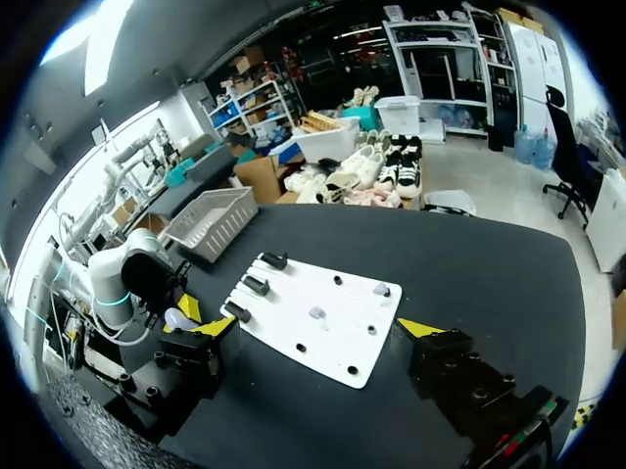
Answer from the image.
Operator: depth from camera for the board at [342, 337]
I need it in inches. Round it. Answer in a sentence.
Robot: The board at [342, 337] appears at a camera distance of 10 inches.
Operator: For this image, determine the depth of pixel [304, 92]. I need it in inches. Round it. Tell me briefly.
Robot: The range from the camera to pixel [304, 92] is 123 inches.
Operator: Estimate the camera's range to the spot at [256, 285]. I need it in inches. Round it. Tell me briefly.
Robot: The spot at [256, 285] is at a depth of 14 inches.
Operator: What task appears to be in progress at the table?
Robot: Arranging small pieces on a board
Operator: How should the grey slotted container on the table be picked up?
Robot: It should be grasped securely by its rim and kept level while being lifted.
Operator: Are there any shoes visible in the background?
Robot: Yes, several shoes are visible.
